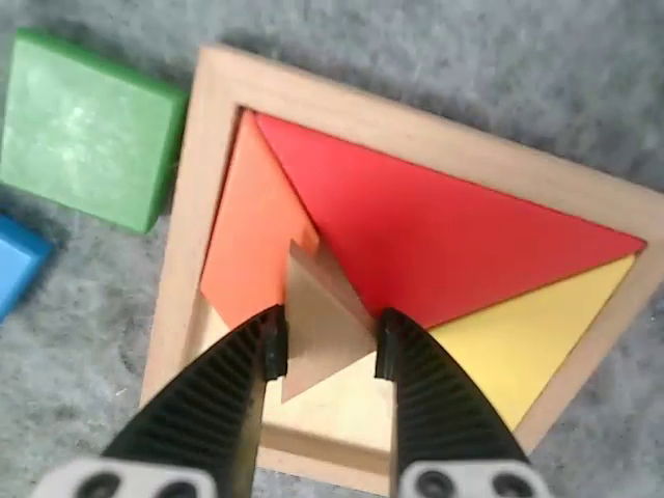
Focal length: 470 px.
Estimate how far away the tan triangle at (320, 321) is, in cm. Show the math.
Real size ≈ 2.2 cm
Edges: (288, 321), (374, 323)
Apparent size = √((374 - 288)² + (323 - 321)²) = 86 px
Depth = focal length · real size / apparent size = 470 · 2.2 / 86 = 12.0 cm
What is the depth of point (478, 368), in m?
0.136
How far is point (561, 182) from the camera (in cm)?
10.6
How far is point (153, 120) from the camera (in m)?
0.102
